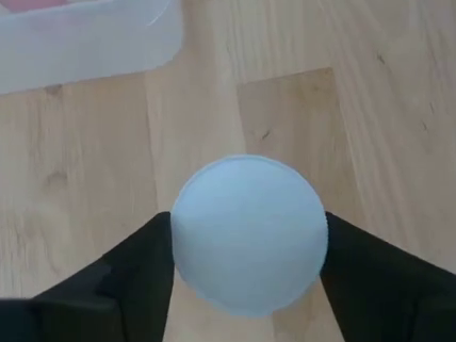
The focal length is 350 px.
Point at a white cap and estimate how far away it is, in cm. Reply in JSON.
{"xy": [247, 214], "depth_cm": 9.6}
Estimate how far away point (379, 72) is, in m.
0.162
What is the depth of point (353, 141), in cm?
15.9
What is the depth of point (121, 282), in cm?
6.4
